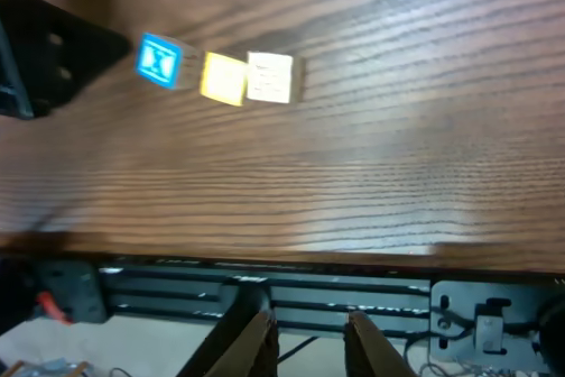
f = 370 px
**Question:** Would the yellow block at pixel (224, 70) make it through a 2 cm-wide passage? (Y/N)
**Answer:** N

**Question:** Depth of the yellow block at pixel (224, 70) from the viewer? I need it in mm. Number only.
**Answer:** 249

